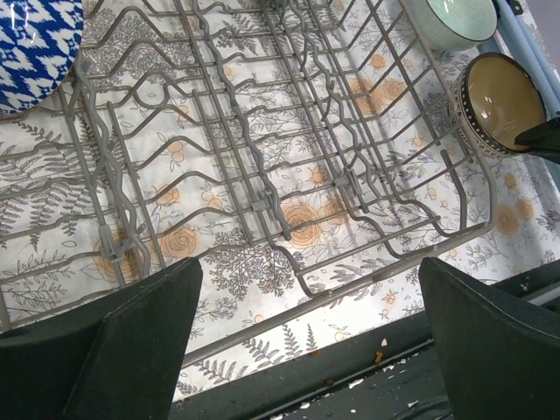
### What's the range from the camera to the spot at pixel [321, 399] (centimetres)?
30.3

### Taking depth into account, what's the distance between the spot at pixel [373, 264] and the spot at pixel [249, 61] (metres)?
0.233

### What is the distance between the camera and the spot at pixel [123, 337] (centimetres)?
9.2

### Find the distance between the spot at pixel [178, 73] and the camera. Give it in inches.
13.9

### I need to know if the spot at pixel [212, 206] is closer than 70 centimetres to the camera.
yes

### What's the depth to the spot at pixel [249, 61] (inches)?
14.9

